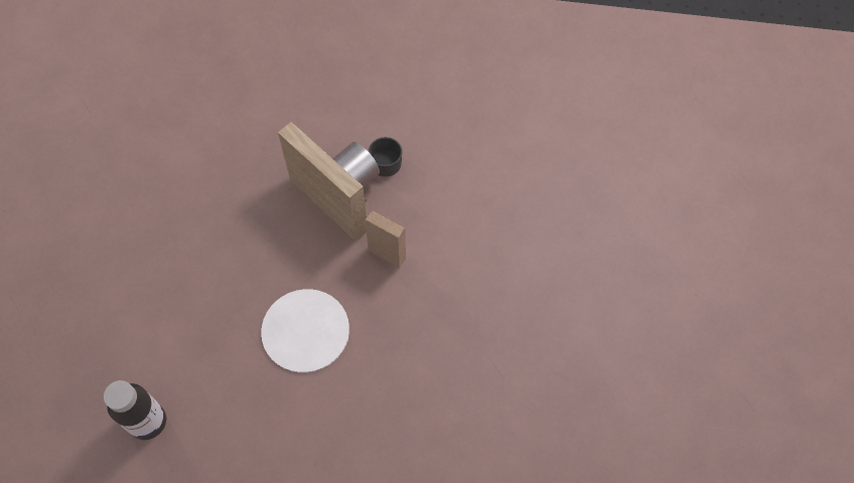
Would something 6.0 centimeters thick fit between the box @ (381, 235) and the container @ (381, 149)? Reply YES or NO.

YES.

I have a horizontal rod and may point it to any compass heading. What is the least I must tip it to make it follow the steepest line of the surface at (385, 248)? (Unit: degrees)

90 deg.

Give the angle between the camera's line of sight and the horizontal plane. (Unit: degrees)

64 deg.

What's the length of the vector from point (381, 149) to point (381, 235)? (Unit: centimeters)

16.6 centimeters.

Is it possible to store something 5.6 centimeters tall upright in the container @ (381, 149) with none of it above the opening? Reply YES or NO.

NO.

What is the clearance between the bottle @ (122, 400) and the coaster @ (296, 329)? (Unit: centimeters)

13.0 centimeters.

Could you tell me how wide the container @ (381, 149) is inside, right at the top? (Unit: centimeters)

4.0 centimeters.

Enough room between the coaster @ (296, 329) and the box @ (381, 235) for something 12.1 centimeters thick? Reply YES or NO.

NO.

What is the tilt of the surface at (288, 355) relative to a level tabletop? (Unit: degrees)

0 deg.

